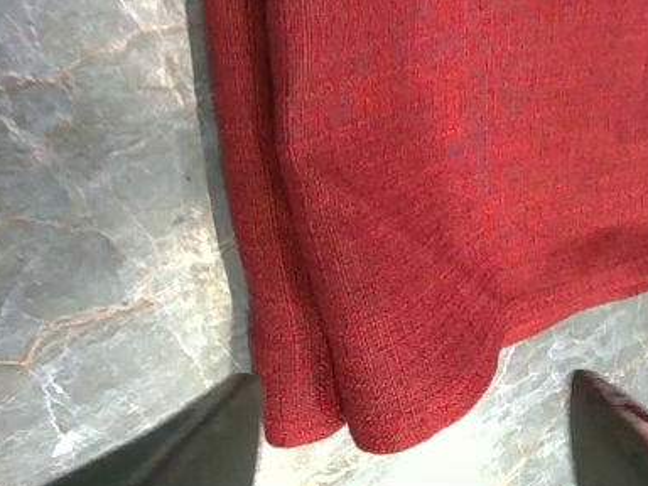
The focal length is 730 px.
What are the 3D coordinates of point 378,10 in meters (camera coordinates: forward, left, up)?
(0.171, -0.013, 0.053)

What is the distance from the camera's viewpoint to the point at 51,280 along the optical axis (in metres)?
0.168

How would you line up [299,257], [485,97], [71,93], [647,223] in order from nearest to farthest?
[71,93] → [299,257] → [485,97] → [647,223]

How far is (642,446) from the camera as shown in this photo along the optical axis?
0.094 meters

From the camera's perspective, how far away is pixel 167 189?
17.3 cm

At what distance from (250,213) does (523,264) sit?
10.0 centimetres

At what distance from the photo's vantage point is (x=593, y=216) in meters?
0.244

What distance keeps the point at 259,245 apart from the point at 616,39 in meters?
0.131

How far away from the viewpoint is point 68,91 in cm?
15.6

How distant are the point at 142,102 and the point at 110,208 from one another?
0.080 ft

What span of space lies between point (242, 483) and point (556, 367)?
0.174 m

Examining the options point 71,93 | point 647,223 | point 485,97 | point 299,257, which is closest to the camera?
point 71,93

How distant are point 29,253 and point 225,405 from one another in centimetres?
6.6

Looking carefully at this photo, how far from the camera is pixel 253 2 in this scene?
159 mm

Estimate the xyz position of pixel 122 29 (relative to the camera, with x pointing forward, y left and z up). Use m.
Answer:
(0.157, 0.040, 0.043)

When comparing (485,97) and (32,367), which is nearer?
(32,367)

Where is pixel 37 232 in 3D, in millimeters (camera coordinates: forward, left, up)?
(163, 59, 2)

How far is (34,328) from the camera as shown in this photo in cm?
17.0

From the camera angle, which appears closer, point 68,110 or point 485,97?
point 68,110

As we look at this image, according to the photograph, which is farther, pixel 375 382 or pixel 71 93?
pixel 375 382

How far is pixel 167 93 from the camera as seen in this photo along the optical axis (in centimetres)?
16.6

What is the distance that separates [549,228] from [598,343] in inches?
2.86

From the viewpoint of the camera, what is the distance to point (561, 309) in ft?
0.801
